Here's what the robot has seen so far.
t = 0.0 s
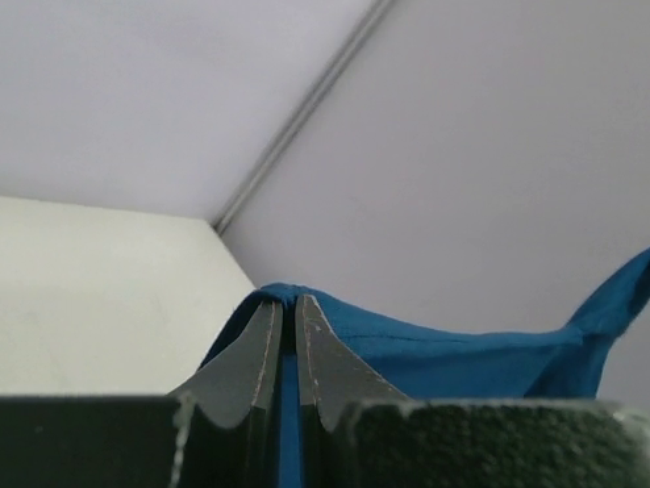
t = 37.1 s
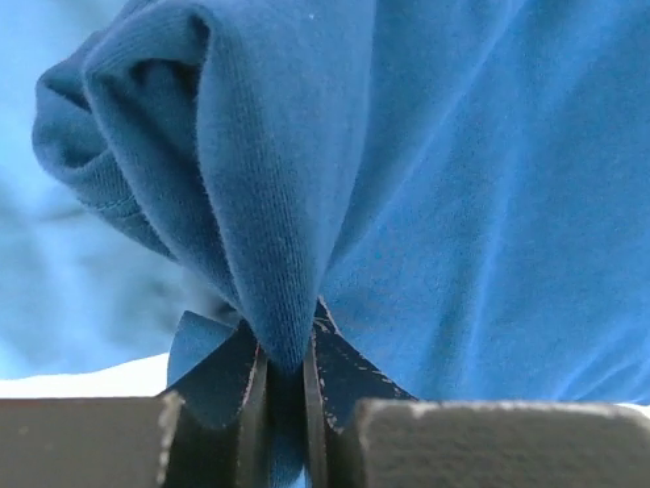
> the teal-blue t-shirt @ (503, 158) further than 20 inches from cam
Nope
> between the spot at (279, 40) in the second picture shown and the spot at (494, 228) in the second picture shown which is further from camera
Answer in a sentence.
As for the spot at (279, 40) in the second picture shown and the spot at (494, 228) in the second picture shown, the farther away is the spot at (494, 228) in the second picture shown.
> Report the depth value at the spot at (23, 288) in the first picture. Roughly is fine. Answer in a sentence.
The distance between the camera and the spot at (23, 288) in the first picture comes out to 28 inches.
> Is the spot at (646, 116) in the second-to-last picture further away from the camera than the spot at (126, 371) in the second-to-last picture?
Yep
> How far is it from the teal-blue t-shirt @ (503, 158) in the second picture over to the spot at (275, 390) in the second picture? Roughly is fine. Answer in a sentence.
The straight-line distance between the teal-blue t-shirt @ (503, 158) in the second picture and the spot at (275, 390) in the second picture is 5 inches.
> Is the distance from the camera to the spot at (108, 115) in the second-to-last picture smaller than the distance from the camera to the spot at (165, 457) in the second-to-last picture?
Nope
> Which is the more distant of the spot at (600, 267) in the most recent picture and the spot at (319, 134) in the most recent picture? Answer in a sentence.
As for the spot at (600, 267) in the most recent picture and the spot at (319, 134) in the most recent picture, the farther away is the spot at (600, 267) in the most recent picture.
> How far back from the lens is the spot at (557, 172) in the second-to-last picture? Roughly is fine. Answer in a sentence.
Relative to the camera, the spot at (557, 172) in the second-to-last picture sits at a depth of 35 inches.
